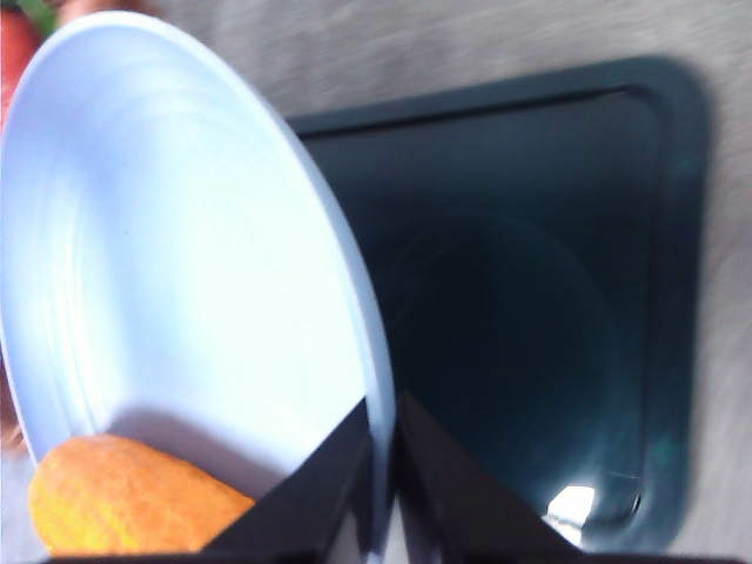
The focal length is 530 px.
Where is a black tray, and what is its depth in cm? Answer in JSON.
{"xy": [523, 210], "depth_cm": 20.0}
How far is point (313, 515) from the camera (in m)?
0.072
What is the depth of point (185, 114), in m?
0.161
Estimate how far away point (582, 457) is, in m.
0.179
